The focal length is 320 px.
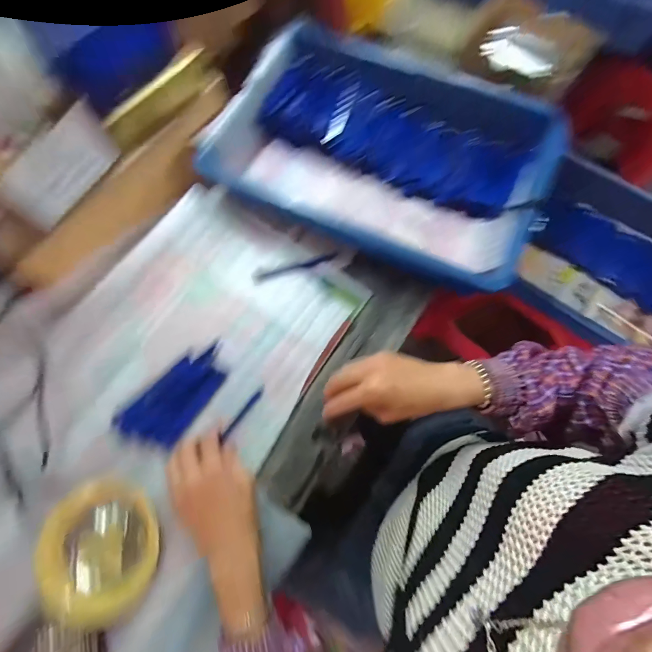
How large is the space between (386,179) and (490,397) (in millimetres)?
343

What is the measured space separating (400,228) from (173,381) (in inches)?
15.35

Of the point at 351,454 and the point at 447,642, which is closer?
the point at 447,642

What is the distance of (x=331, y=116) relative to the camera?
0.492 meters

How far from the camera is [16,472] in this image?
15.52 inches

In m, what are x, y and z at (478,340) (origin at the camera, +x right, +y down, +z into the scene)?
(0.394, 0.037, 0.838)

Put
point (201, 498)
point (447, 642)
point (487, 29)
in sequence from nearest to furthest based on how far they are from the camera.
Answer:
1. point (447, 642)
2. point (201, 498)
3. point (487, 29)

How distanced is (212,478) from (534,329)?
0.675 meters

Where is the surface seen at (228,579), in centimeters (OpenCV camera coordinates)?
(-9.4, 24.4, 31.2)

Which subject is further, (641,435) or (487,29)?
(487,29)

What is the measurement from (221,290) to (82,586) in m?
0.372

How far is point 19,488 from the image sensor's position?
1.283 ft

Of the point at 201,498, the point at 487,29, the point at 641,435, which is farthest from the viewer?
the point at 487,29

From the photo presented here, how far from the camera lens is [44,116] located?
32.6 centimetres

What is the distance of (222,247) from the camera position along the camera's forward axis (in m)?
0.456

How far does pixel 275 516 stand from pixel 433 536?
0.575ft

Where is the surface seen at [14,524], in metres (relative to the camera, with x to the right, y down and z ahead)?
(-0.369, 0.235, 0.384)

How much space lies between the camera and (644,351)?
307 millimetres

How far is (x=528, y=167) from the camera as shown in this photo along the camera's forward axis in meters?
0.434

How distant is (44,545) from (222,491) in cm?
21.7

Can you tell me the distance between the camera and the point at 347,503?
0.497 metres

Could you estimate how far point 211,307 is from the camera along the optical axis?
1.476 ft

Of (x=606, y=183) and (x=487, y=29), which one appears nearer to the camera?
(x=487, y=29)
